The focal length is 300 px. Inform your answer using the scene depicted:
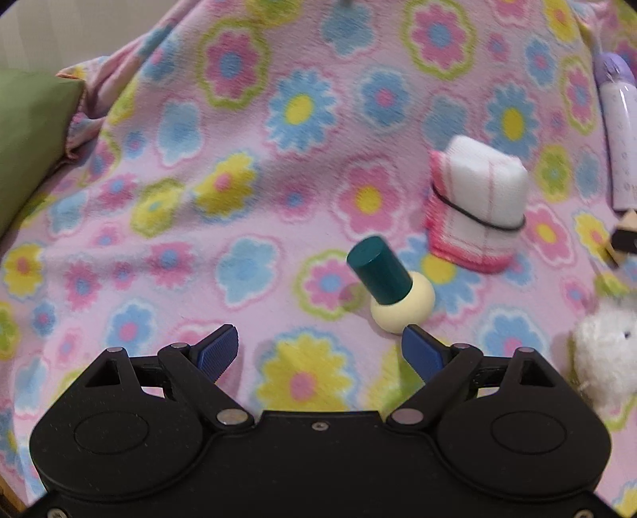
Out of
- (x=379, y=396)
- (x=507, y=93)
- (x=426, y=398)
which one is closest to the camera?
(x=426, y=398)

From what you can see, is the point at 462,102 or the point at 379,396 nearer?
the point at 379,396

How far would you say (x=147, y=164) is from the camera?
0.234 m

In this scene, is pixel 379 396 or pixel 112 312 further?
pixel 112 312

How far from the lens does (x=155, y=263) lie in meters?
0.203

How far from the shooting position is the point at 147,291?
0.635 feet

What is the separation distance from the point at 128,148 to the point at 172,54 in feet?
0.354

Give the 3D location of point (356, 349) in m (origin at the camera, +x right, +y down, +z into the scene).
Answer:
(0.020, 0.050, 0.162)

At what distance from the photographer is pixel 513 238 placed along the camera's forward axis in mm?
163

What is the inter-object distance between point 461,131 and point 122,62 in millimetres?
351

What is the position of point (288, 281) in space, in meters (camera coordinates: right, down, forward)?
(-0.022, 0.014, 0.198)

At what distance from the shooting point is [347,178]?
0.228 m

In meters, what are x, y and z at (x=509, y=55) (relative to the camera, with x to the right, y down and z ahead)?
(0.164, -0.179, 0.173)

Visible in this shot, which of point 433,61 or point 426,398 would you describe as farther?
point 433,61

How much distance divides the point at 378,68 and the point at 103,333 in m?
0.290

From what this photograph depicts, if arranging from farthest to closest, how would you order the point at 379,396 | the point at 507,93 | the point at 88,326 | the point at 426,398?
the point at 507,93 → the point at 88,326 → the point at 379,396 → the point at 426,398

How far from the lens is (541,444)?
4.0 cm

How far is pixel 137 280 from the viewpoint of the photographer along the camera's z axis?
196 mm

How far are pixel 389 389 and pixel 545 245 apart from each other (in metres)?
0.176

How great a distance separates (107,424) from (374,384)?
0.129 m

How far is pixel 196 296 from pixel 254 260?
0.163ft

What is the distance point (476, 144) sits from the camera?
0.570 ft

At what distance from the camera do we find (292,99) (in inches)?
8.47
